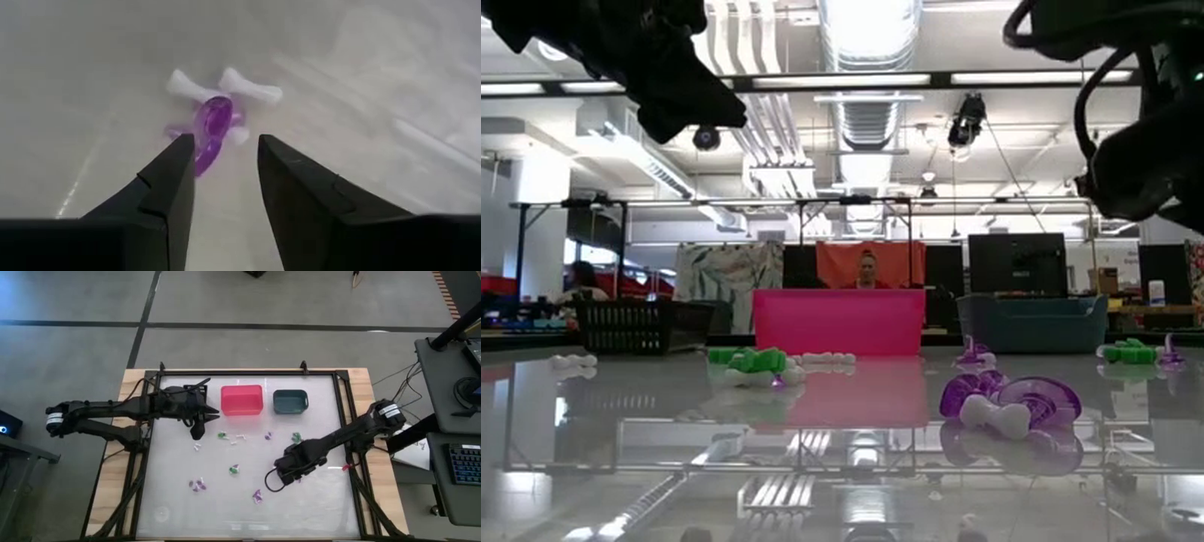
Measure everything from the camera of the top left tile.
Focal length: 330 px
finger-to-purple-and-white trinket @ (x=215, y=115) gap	2.4 cm
